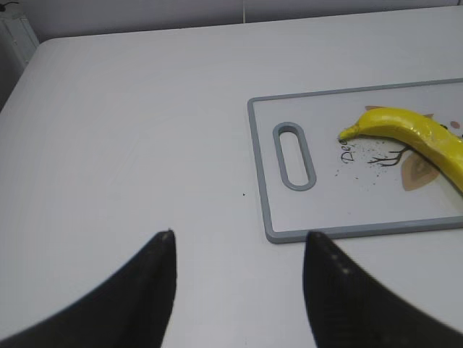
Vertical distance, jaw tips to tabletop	0.224m
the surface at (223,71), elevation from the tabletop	0.000m
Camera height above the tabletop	0.337m
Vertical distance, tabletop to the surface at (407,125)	0.031m
